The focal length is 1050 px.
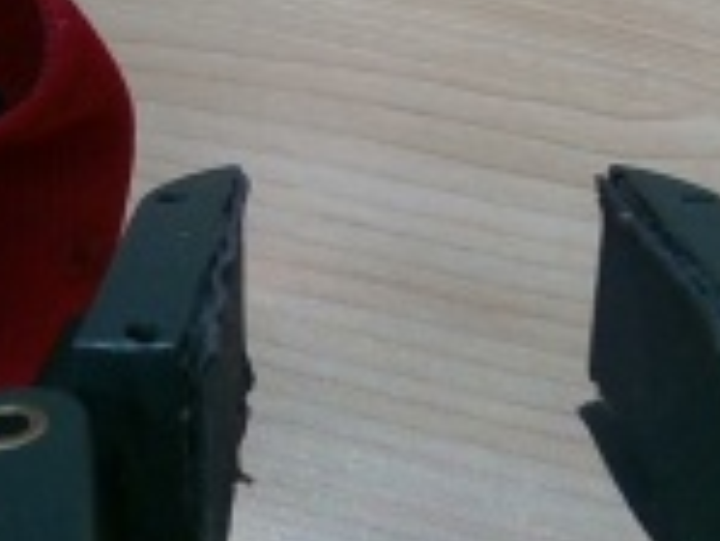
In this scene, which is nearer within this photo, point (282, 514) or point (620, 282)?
point (620, 282)

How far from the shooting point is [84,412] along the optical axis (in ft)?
0.232

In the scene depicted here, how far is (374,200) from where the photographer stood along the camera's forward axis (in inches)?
7.57

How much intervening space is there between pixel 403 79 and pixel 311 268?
4.8cm

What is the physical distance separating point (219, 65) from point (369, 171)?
1.71 inches

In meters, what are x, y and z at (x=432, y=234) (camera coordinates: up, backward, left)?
(0.007, -0.187, -0.013)

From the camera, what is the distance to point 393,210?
0.191 meters

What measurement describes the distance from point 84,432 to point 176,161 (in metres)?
0.137

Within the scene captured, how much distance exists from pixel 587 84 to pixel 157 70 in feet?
0.287

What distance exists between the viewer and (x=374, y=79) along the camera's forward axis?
20.9cm

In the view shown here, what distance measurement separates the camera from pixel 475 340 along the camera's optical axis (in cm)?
17.4

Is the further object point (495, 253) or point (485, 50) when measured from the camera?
point (485, 50)

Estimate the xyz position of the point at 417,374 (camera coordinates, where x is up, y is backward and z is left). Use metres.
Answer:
(-0.016, -0.171, -0.009)

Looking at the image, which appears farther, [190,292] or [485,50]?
[485,50]

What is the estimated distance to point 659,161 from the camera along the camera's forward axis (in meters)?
0.193

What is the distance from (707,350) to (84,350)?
0.150 ft

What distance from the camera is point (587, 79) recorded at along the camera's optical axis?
8.09 inches

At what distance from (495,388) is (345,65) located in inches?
3.08

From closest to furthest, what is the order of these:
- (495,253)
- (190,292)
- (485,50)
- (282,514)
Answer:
(190,292), (282,514), (495,253), (485,50)

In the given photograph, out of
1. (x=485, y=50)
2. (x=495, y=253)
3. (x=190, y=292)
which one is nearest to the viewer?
(x=190, y=292)

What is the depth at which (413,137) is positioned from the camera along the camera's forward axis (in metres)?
0.200

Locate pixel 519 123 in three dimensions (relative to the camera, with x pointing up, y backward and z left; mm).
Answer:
(28, -201, -31)

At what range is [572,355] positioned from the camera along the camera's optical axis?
17.1 cm
